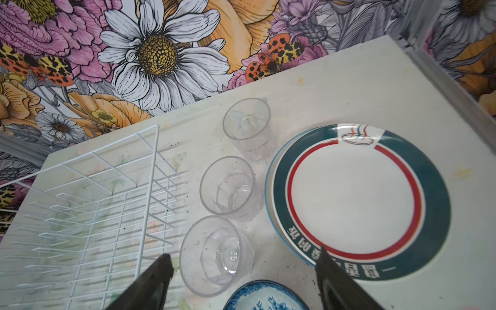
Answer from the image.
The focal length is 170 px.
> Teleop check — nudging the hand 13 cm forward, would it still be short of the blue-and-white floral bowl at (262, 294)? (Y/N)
N
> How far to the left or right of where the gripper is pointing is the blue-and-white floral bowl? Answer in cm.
2.5 right
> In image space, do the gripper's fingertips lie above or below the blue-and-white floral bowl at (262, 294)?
above
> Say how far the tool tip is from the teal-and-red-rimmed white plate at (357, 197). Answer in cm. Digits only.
21.7
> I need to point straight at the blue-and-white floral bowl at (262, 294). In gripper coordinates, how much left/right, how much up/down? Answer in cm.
2.5 right, then 13.6 down
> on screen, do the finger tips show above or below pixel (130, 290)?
above
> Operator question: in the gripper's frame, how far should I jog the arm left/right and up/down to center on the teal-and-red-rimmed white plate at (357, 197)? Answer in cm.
16.1 right, then 5.9 down
